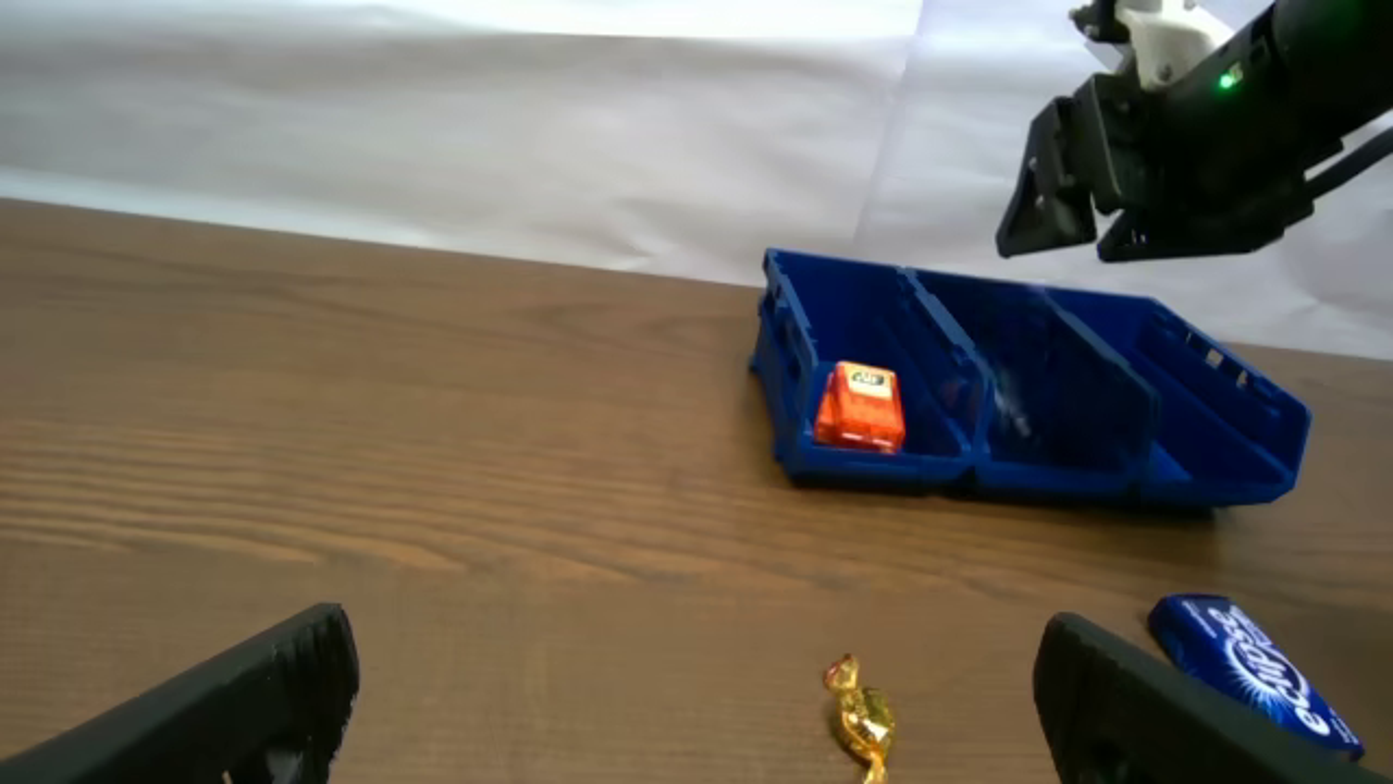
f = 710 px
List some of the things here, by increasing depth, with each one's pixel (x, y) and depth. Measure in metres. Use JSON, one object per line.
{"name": "gold wrapped candy", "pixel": [865, 721], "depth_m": 0.269}
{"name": "blue snack package", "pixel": [1209, 639], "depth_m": 0.309}
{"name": "red snack package", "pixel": [860, 408], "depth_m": 0.390}
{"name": "blue plastic bin", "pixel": [1011, 388], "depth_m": 0.482}

